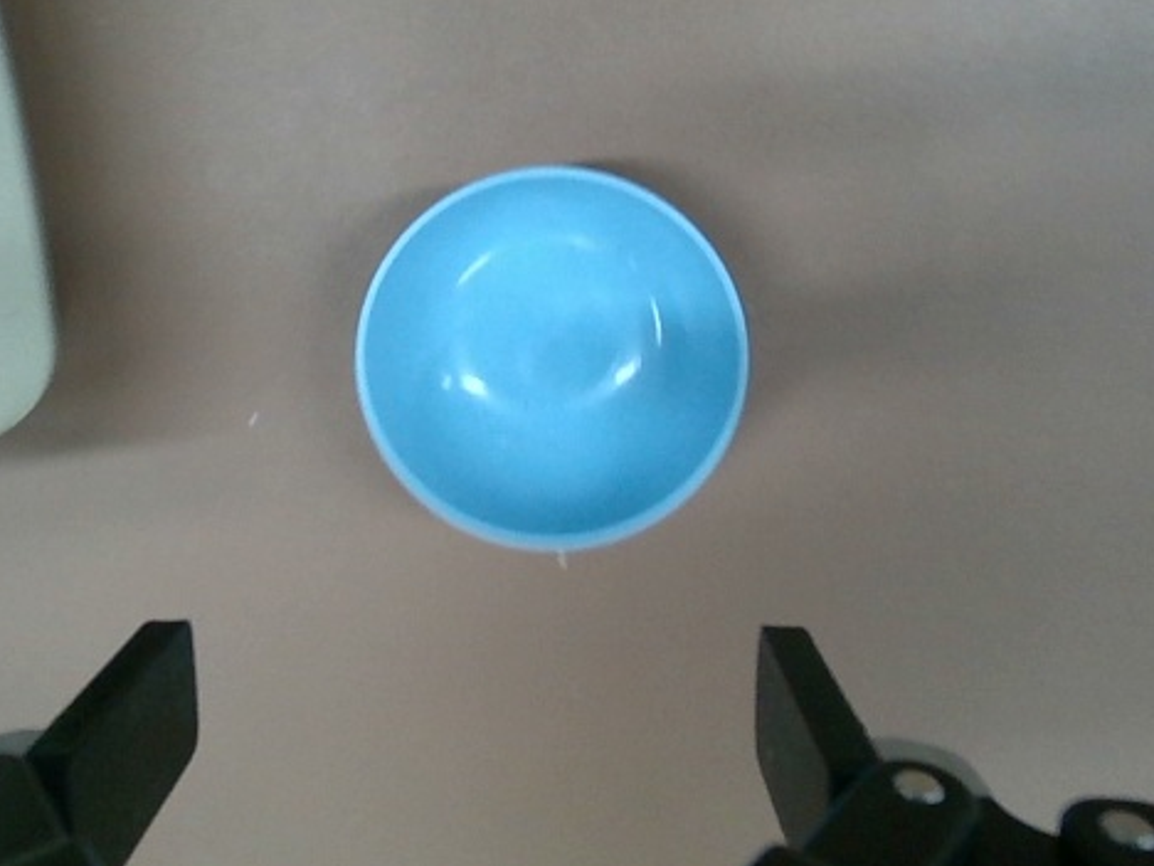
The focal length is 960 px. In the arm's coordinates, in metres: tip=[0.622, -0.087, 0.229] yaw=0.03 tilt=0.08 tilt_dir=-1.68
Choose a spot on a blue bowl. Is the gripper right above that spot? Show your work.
Blue bowl: pixel (553, 329)
Where the gripper would land: (514, 394)
Error right in the image ~ 0.015 m
Error up in the image ~ 0.026 m
Image right, in the arm's axes = (cos(yaw), sin(yaw)) = (cos(0.03), sin(0.03)) = (1.000, 0.030)
Image up, in the arm's axes = (-sin(yaw), cos(yaw)) = (-0.030, 1.000)
Move = error right * image right + error up * image up = 0.015 * (1.000, 0.030) + 0.026 * (-0.030, 1.000) = (0.014, 0.026) m
New position = tip + move = (0.622, -0.087) + (0.014, 0.026) = (0.636, -0.061) m
Length of the move = sqrt(0.014**2 + 0.026**2) = 0.030 m
Lined up (within 0.02 m)? 0.030 >= 0.02, so no
